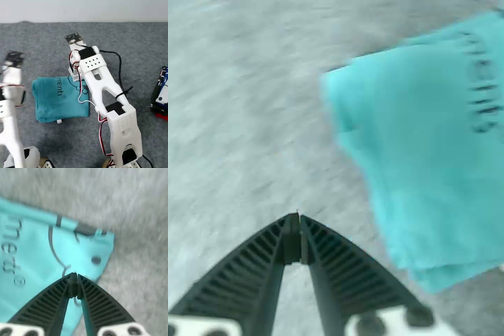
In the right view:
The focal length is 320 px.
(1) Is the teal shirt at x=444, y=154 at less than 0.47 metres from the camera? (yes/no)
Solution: Yes.
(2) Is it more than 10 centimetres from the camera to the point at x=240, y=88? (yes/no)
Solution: Yes.
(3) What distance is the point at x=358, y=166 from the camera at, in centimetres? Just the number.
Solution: 21.7
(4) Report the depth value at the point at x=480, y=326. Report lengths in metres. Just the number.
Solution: 0.211
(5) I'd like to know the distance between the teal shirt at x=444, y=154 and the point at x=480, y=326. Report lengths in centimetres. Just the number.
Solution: 11.6
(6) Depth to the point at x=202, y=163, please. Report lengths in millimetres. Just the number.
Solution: 229
